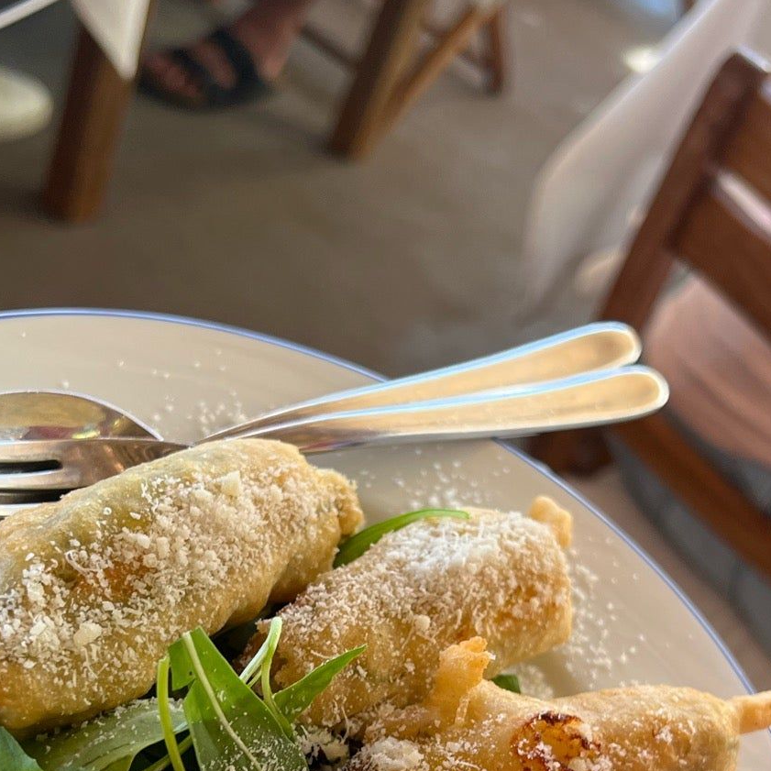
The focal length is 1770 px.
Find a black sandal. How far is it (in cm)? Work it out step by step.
Location: (208, 82)
Endpoints: (140, 85), (261, 73)
Span in the image = √((261 - 140)² + (85 - 73)²) = 122 px
Real span ≈ 16.1 cm
Distance from the camera = focal length · real span / span in the image = 1770 · 16.1 / 122 = 233.6 cm
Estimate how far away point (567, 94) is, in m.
2.827
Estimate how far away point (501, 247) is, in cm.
236.4
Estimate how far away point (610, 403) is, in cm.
112.8
